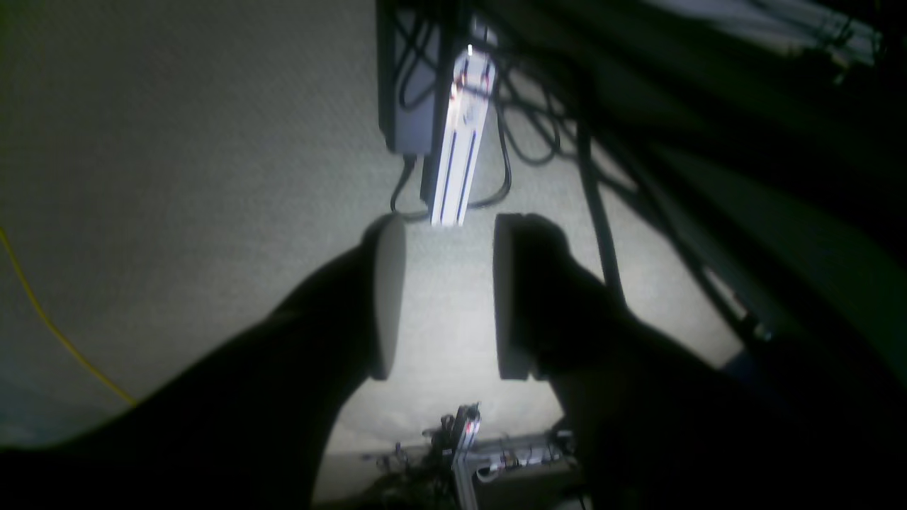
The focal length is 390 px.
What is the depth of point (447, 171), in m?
0.613
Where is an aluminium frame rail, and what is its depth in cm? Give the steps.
Pixel: (460, 142)
Opposite edges: (450, 225), (478, 51)
Apparent size = sqrt((478 - 450)**2 + (225 - 51)**2) = 176 px
Actual size ~ 28.2 cm
Depth = focal length * actual size / apparent size = 390 * 28.2 / 176 = 62.5 cm
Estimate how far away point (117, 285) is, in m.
0.725
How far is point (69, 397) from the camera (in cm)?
95.0
